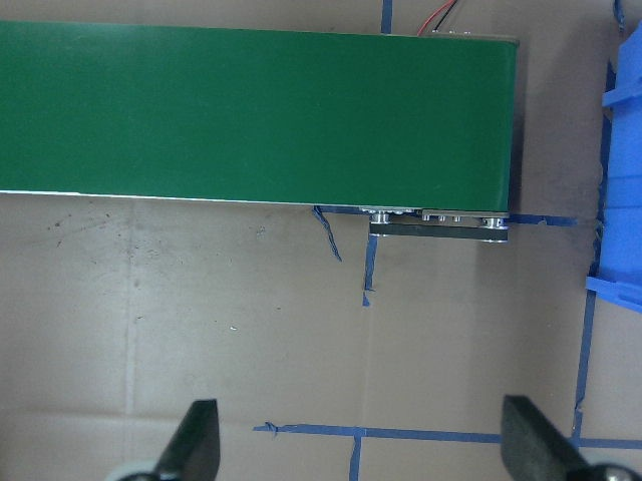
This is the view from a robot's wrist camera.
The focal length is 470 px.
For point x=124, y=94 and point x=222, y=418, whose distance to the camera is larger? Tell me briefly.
Point x=222, y=418, by depth.

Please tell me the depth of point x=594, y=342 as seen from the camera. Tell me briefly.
It's 19.7 inches away.

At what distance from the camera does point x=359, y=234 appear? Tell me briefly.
About 19.3 inches.

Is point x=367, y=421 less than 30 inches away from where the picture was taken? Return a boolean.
True

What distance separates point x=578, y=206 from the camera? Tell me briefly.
About 19.3 inches.

